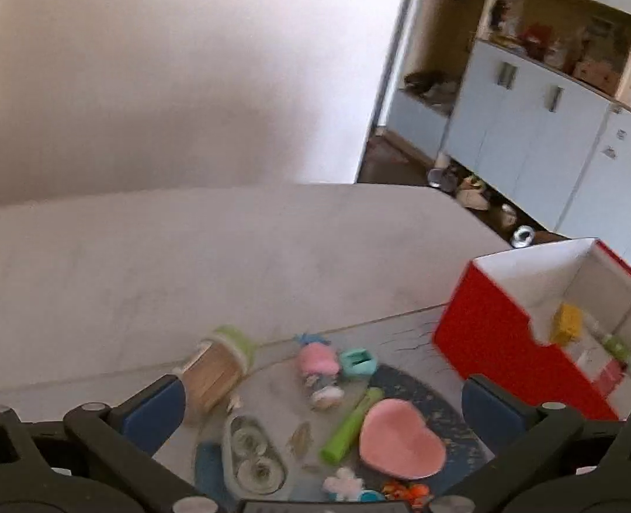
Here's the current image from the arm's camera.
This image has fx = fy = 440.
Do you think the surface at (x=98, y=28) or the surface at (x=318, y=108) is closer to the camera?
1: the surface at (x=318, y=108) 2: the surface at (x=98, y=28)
2
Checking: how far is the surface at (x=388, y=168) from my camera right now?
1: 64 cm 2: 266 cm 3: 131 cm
2
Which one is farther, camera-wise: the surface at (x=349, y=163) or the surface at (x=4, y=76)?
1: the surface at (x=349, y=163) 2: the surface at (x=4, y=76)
1
